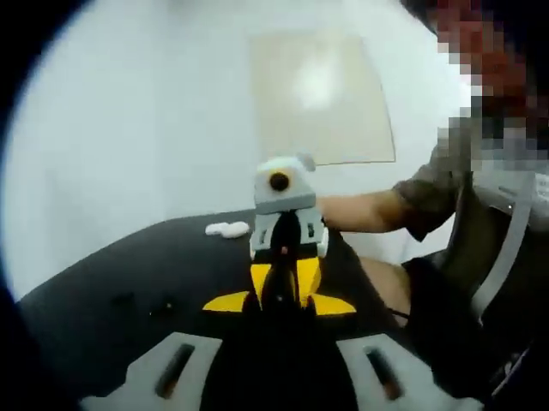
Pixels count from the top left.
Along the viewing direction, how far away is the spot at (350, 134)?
26.3 inches
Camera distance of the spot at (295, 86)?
24.4 inches
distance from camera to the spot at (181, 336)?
2.0 inches
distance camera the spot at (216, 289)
7.3 inches
